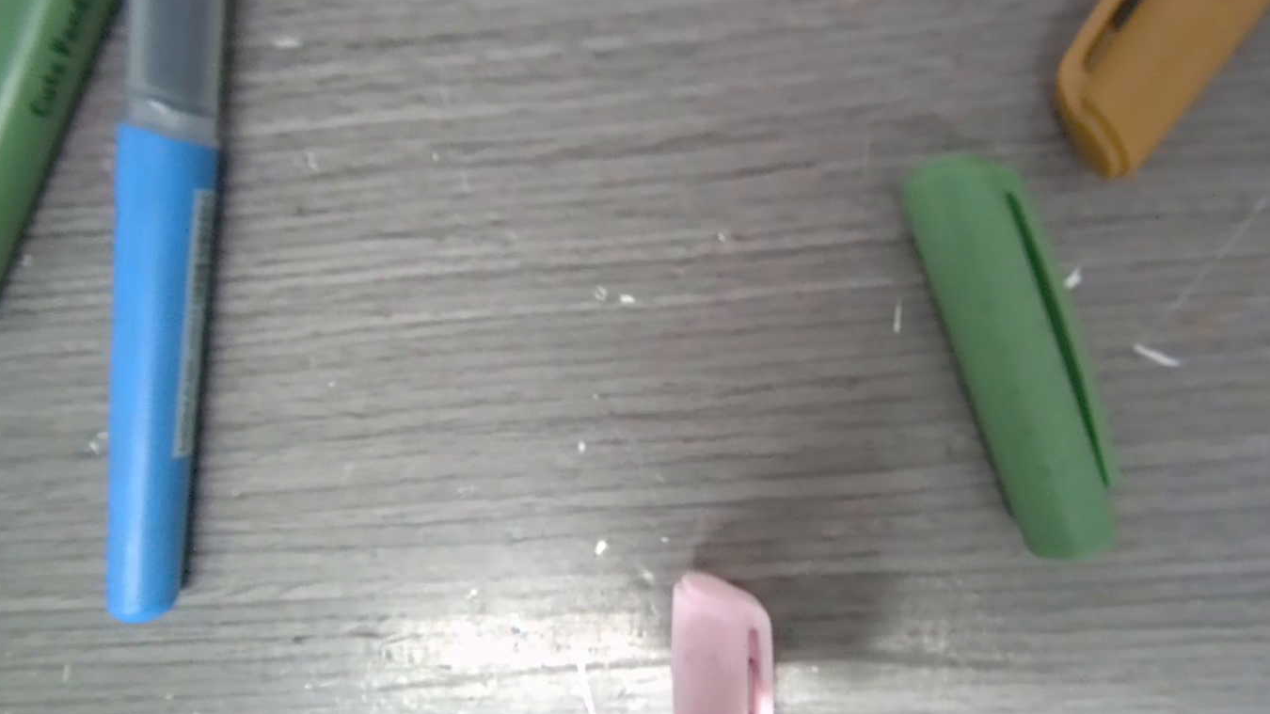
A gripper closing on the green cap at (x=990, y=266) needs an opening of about 1.9 cm.
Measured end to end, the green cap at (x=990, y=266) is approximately 5.7 cm.
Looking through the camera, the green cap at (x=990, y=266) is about 8.8 cm away.
